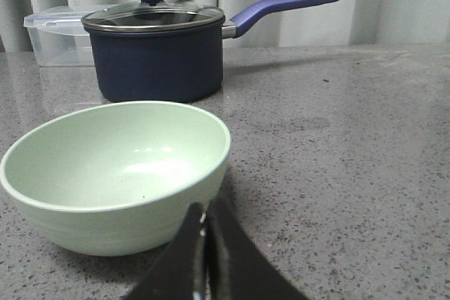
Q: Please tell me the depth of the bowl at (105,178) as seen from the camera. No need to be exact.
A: Looks like 0.29 metres.
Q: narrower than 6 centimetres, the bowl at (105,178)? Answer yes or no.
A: No
